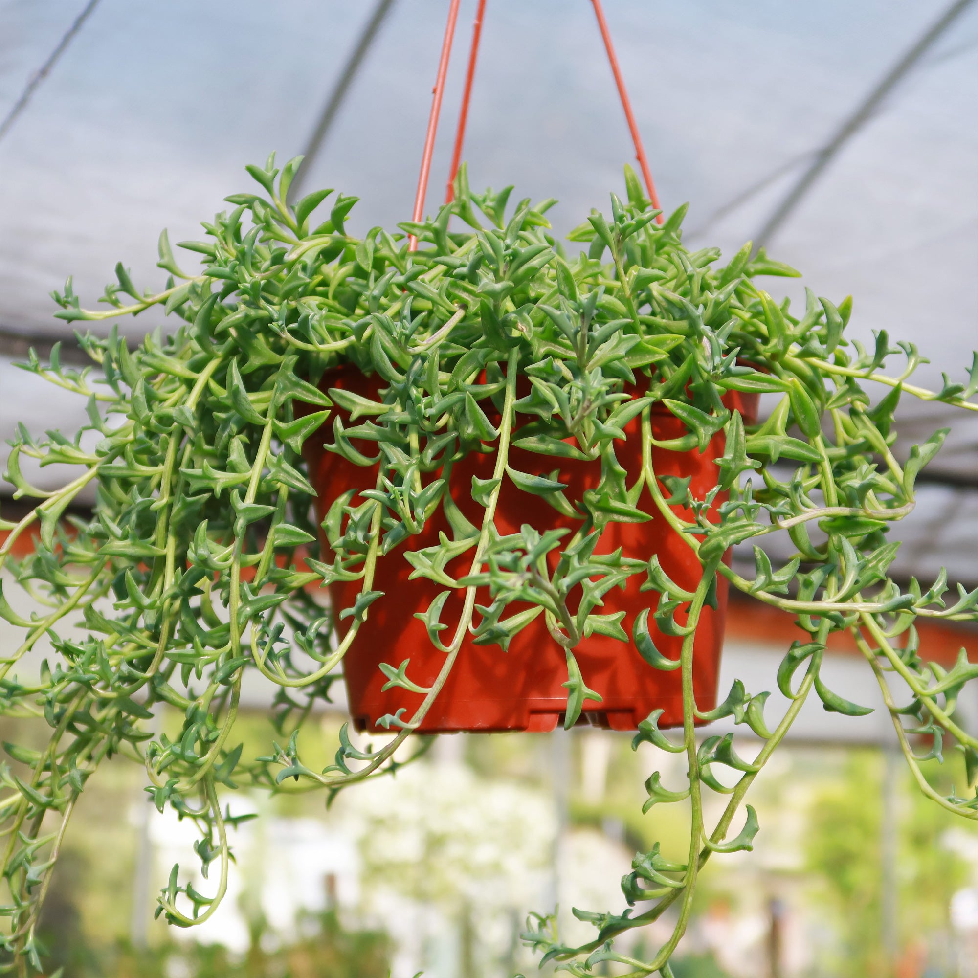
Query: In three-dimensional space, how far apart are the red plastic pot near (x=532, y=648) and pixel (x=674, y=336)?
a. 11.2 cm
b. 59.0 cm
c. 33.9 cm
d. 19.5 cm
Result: a
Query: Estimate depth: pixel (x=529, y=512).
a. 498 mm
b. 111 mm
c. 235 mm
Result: a
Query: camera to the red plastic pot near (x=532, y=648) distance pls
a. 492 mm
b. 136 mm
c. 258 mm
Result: a
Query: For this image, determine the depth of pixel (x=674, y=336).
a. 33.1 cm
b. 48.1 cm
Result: b
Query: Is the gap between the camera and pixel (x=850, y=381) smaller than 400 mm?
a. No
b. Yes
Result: a
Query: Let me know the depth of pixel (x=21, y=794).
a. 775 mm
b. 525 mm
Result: b
